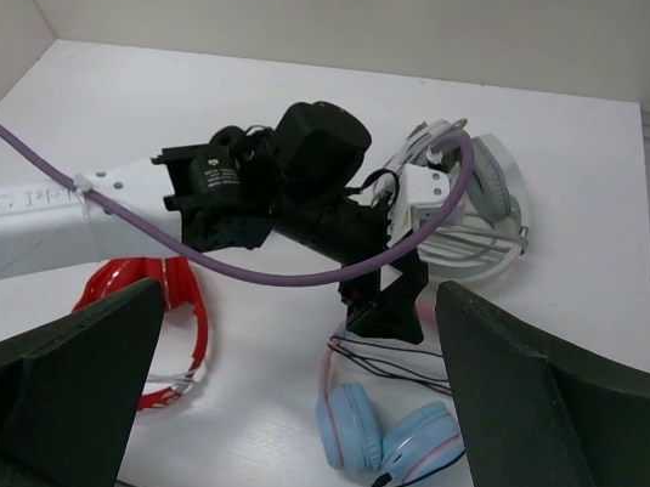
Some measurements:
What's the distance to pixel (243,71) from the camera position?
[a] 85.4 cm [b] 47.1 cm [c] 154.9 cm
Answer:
[a] 85.4 cm
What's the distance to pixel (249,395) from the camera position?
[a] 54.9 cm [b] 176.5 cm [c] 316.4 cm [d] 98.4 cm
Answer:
[a] 54.9 cm
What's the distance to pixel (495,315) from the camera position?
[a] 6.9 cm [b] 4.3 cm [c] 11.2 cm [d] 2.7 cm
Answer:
[c] 11.2 cm
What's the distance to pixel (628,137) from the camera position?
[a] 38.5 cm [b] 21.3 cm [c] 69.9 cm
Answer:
[c] 69.9 cm
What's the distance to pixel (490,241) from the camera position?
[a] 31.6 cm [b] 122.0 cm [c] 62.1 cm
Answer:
[c] 62.1 cm
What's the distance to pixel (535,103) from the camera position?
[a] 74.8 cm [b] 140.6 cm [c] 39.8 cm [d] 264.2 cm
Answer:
[a] 74.8 cm
